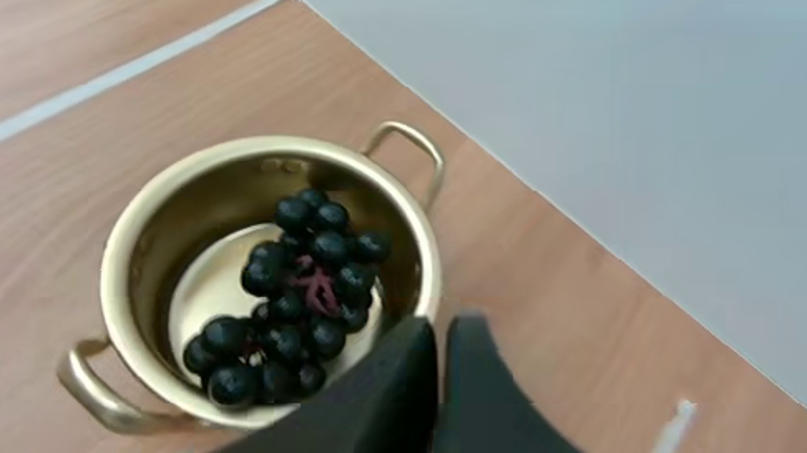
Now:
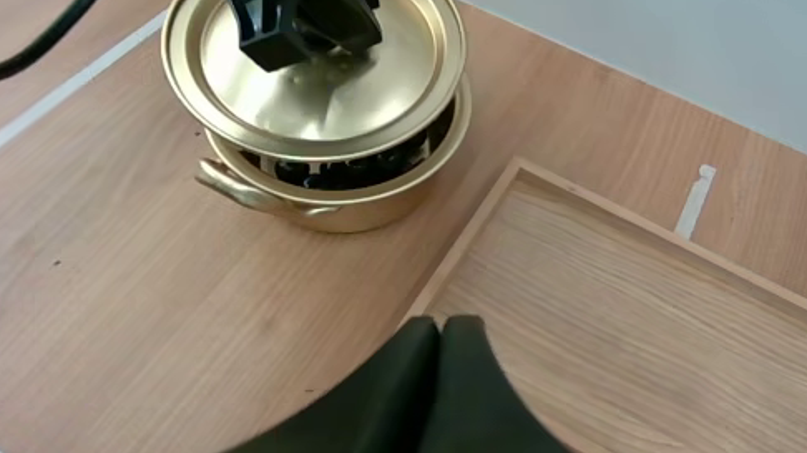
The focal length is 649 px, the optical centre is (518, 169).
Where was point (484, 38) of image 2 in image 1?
[473, 184]
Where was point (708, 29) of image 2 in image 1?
[724, 250]
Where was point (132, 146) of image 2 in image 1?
[19, 244]
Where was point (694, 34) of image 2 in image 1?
[707, 249]
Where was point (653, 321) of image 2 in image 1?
out of view
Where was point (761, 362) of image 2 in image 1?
out of view
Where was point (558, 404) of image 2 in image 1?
out of view
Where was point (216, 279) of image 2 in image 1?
out of view
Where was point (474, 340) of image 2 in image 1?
on the gripper
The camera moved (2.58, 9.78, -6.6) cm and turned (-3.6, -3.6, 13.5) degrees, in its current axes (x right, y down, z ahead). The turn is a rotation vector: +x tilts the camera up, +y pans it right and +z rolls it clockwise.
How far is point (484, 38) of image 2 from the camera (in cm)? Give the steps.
Same point in image 1: (473, 184)
Lens distortion: small
With the camera's turn undone = (473, 184) rotated by (3.6, 3.6, -13.5) degrees = (513, 149)
Disparity in y = 149 − 38 = 111 px
Pixels from centre = 149 − 169 = -20 px
Depth = (focal length × move down − pixels from centre × move ahead) / disparity = (649 × 9.78 − (-20) × (-6.6)) / 111 = (6347.22 − 132) / 111 = 6215.22 / 111 = 56.0 cm
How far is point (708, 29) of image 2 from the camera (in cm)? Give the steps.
Same point in image 1: (724, 250)
Lens distortion: small
With the camera's turn undone = (724, 250) rotated by (3.6, 3.6, -13.5) degrees = (777, 155)
Disparity in y = 155 − 29 = 126 px
Pixels from centre = 155 − 169 = -14 px
Depth = (focal length × move down − pixels from centre × move ahead) / disparity = (649 × 9.78 − (-14) × (-6.6)) / 126 = (6347.22 − 92.4) / 126 = 6254.82 / 126 = 49.6 cm
